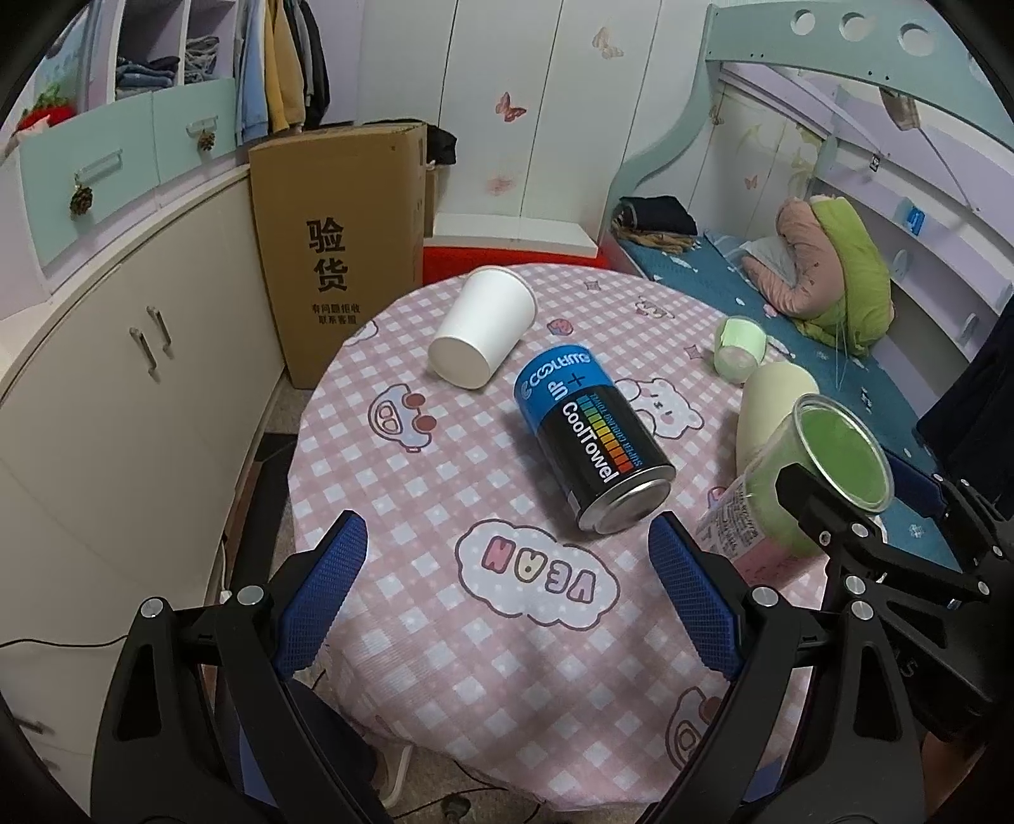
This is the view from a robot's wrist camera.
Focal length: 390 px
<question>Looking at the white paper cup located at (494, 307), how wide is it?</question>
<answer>0.057m.</answer>
